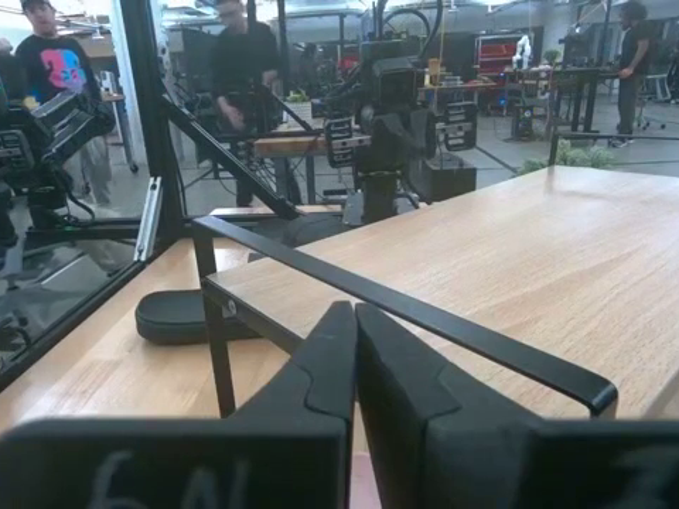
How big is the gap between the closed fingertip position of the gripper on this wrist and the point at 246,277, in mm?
144

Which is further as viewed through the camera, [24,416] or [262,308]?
[24,416]

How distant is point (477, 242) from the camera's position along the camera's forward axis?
0.956ft

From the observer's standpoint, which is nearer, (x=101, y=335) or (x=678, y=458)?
(x=678, y=458)

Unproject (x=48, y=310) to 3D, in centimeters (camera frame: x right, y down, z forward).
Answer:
(-35.6, 6.8, 54.4)

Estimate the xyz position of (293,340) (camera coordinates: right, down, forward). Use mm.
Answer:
(-19, 34, 184)

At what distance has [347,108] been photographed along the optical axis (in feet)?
1.837

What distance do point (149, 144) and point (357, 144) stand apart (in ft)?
1.224

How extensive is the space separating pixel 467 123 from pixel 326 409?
572mm

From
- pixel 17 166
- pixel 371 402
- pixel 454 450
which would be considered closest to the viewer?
pixel 454 450

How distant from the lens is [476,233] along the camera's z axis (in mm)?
306

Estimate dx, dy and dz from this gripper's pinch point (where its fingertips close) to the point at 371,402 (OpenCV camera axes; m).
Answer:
(0.002, 0.011, -0.019)

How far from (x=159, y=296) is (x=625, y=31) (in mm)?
3979

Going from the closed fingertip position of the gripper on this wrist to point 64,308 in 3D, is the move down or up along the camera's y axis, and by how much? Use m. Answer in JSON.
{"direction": "down", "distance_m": 0.049}

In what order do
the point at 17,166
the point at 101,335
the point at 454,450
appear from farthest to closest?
1. the point at 17,166
2. the point at 101,335
3. the point at 454,450

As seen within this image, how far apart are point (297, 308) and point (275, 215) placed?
60.5 centimetres

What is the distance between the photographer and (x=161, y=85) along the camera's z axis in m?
0.710

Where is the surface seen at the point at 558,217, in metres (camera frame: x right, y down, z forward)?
(0.154, -0.026, 0.334)

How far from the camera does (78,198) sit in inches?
32.69

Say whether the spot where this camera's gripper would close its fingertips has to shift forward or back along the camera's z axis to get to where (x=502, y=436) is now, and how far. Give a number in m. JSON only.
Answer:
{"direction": "back", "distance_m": 0.065}

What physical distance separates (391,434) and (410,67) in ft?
1.819

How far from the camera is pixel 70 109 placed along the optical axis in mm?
973

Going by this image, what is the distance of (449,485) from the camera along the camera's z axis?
57 millimetres

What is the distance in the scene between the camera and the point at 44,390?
1.297 feet

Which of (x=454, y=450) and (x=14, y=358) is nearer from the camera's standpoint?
(x=454, y=450)

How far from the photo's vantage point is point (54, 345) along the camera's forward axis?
477 mm

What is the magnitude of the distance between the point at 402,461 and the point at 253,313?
0.144 metres
